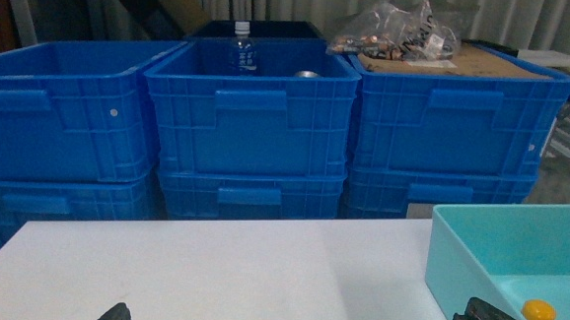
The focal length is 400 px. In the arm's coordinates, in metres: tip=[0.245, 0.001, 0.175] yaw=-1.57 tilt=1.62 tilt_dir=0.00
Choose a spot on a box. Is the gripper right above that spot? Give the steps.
Box: at (466, 258)
Spot straight below the gripper: below the picture
Error right in the picture ~ 0.186 m
Error up in the picture ~ 0.240 m
Picture right, in the arm's axes = (cos(yaw), sin(yaw)) = (cos(-1.57), sin(-1.57)) = (0.001, -1.000)
Picture up, in the arm's axes = (-sin(yaw), cos(yaw)) = (1.000, 0.001)
Move = error right * picture right + error up * picture up = 0.186 * (0.001, -1.000) + 0.240 * (1.000, 0.001) = (0.240, -0.186) m
New position = tip + move = (0.245, 0.001) + (0.240, -0.186) = (0.485, -0.185) m
Length of the move = sqrt(0.240**2 + (-0.186)**2) = 0.304 m
Lined up (within 0.02 m)? 0.304 >= 0.02, so no
